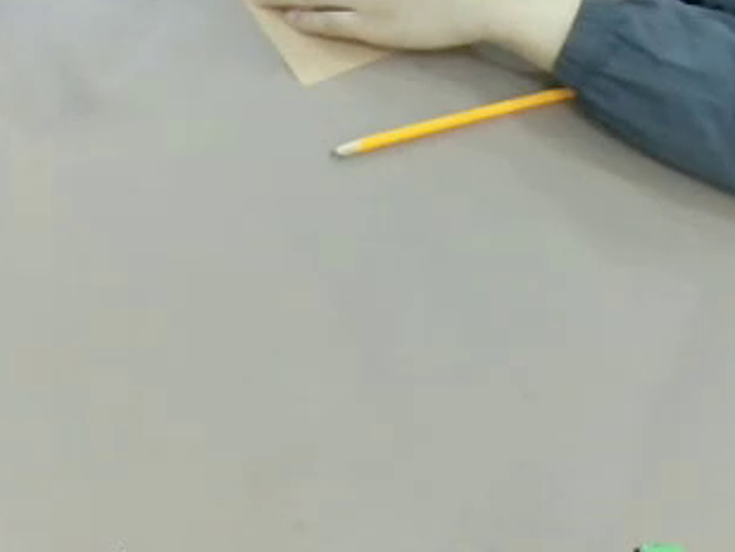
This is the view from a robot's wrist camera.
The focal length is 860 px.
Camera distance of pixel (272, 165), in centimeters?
That's 51.1 cm.
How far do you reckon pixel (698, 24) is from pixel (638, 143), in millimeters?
Close to 84 mm.
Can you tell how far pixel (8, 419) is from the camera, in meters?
The camera is 0.430 m from pixel (8, 419).
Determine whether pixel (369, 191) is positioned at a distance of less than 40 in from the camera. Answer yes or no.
Yes
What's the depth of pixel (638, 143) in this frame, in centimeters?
It's about 51.8 cm away.
